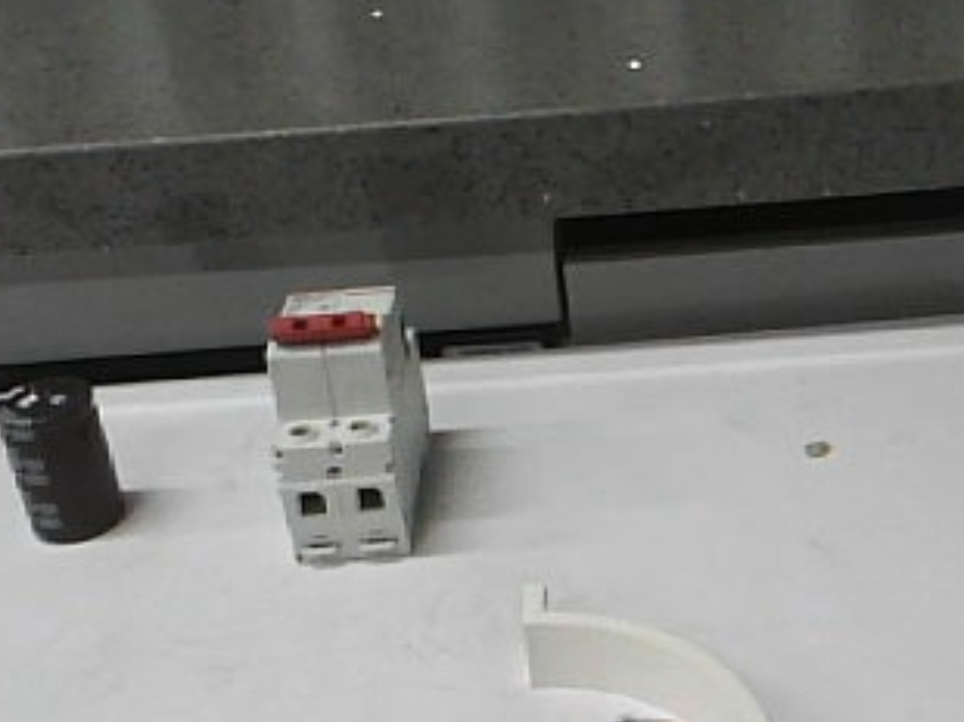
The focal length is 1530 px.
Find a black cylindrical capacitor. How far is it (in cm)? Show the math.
Position in the image: (51, 424)
Edge pixels: (35, 381), (87, 537)
Span in pixels = √((87 − 35)² + (537 − 381)²) = 164 px
Physical span ≈ 5.2 cm
Depth = focal length × physical span / span in pixels = 1530 × 5.2 / 164 = 48.5 cm
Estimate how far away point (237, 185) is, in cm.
54.2
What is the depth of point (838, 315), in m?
0.589
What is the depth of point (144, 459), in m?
0.539
